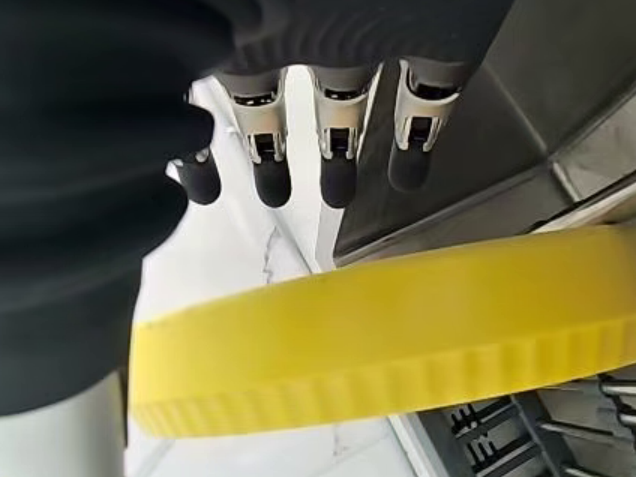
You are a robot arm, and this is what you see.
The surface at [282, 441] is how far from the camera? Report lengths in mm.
490 millimetres.

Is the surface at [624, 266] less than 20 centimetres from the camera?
Yes.

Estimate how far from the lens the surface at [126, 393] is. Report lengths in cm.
7.2 centimetres.

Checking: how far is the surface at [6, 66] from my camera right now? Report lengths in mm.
41 millimetres.

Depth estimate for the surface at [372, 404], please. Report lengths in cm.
13.4 centimetres.

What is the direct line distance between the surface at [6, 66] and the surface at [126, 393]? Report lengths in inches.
2.0 inches.

